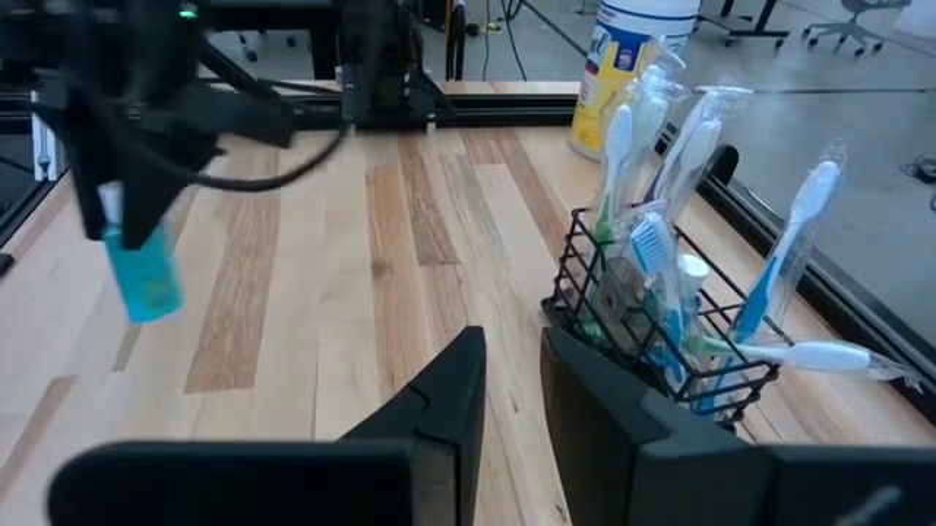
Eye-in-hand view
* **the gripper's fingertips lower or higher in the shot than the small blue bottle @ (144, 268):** Lower.
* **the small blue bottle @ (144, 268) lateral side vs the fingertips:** Left.
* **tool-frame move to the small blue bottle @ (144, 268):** Left: 21 cm, down: 5 cm, forward: 18 cm.
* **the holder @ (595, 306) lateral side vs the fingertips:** Right.
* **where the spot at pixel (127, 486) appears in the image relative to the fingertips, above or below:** Below.
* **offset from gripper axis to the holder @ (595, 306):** Right: 8 cm, down: 9 cm.
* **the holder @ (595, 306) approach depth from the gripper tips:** 20 cm.
